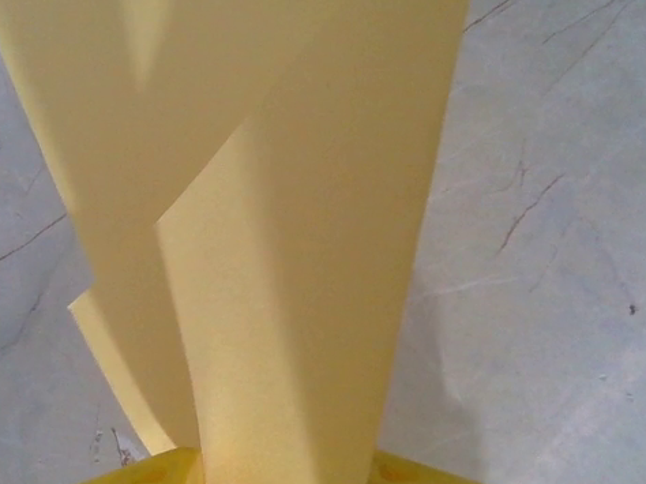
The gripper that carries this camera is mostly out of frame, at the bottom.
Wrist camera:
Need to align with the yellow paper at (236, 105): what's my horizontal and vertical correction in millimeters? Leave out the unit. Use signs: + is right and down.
-7, -55
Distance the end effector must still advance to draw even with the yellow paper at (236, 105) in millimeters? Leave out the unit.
46
